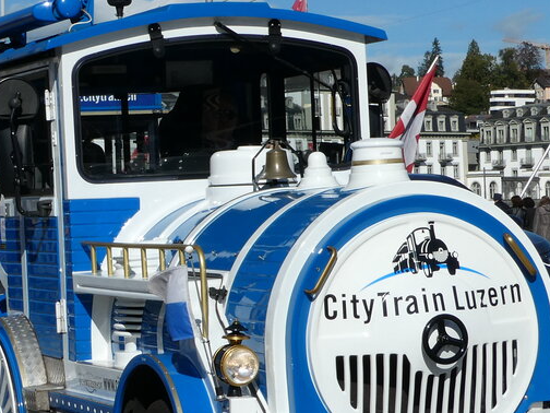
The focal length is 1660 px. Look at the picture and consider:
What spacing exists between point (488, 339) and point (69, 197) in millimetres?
2604

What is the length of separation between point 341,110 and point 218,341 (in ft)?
7.65

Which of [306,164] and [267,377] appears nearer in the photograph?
[267,377]

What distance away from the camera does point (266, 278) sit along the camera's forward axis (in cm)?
678

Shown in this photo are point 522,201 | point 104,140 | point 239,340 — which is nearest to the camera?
point 239,340

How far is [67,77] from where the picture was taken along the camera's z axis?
8.59m

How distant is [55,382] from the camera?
880 cm

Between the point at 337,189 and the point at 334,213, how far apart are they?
562mm

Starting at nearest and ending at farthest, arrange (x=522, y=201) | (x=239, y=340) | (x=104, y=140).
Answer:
(x=239, y=340) < (x=104, y=140) < (x=522, y=201)

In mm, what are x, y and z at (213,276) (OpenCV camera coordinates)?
(-267, 305, 7201)

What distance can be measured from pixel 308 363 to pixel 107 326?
205 centimetres

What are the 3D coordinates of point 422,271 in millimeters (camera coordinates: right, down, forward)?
(598, 264, 6790)

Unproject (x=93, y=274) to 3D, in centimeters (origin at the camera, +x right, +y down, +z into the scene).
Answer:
(-92, 35, 842)

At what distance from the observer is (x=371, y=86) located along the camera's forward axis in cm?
901

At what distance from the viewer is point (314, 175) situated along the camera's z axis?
7776mm

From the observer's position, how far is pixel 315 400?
6655mm

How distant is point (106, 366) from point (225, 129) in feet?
4.49

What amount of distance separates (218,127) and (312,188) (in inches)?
42.6

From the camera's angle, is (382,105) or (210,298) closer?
(210,298)

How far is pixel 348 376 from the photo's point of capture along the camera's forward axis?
22.0ft

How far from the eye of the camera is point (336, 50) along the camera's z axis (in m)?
8.96

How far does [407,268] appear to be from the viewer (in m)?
6.76
